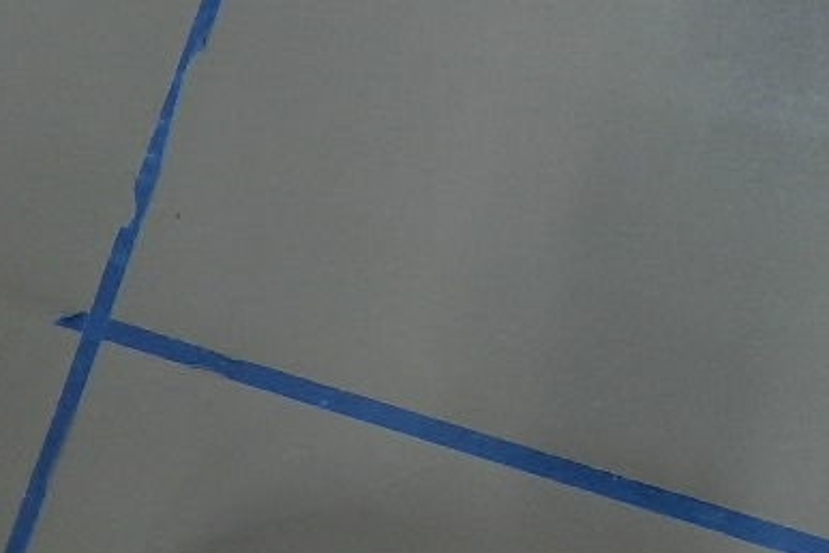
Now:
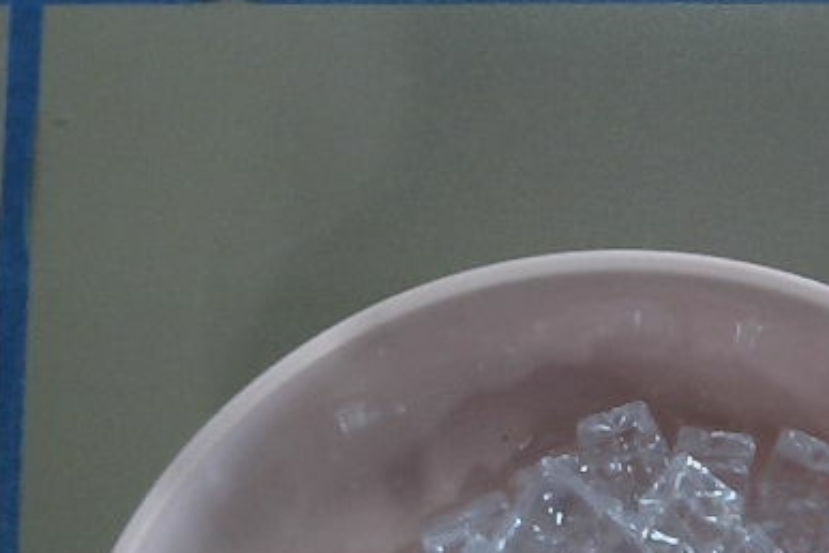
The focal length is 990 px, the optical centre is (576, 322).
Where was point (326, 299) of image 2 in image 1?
out of view
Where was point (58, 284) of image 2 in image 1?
[56, 514]
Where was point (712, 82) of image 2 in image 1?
[478, 512]
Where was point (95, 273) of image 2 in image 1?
[79, 515]
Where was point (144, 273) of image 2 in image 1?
[108, 524]
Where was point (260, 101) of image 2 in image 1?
[207, 439]
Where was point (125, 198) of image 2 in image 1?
[111, 474]
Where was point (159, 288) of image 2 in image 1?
[113, 536]
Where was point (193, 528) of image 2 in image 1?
out of view
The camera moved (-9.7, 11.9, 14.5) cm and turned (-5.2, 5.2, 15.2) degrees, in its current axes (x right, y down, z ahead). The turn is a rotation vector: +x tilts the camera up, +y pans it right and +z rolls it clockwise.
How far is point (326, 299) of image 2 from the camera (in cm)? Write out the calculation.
In image 1: out of view, so can't triangulate
Depth ≈ 27.2 cm
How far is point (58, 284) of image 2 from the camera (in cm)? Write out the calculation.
In image 1: (56, 514)
Lens distortion: small
Without the rotation = (56, 514) rotated by (5.2, -5.2, -15.2) degrees = (9, 575)
Disparity in y = 575 − 284 = 291 px
Pixels from centre = 575 − 322 = 253 px
Depth = (focal length × move down − pixels from centre × move ahead) ÷ disparity = (990 × 11.9 − 253 × 14.5) ÷ 291 = (11781 − 3668.5) ÷ 291 = 8112.5 ÷ 291 = 27.9 cm
